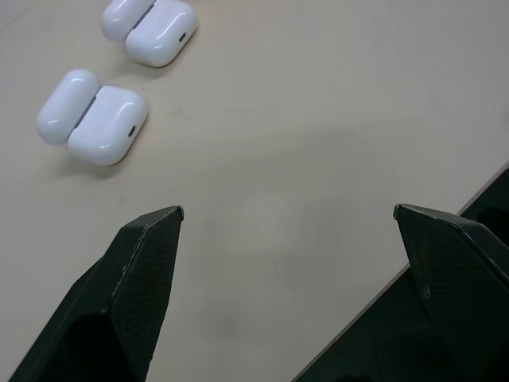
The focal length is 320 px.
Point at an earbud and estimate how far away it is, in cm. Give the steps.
Location: (156, 28)
Opposite edges: (103, 33), (192, 33)
Size in the image = 192 − 103 = 89 px
Actual size ≈ 5.6 cm
Distance from the camera = focal length × actual size / size in the image = 320 × 5.6 / 89 = 20.1 cm
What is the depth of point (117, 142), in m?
0.18
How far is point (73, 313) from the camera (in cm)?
5.6
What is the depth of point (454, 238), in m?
0.07
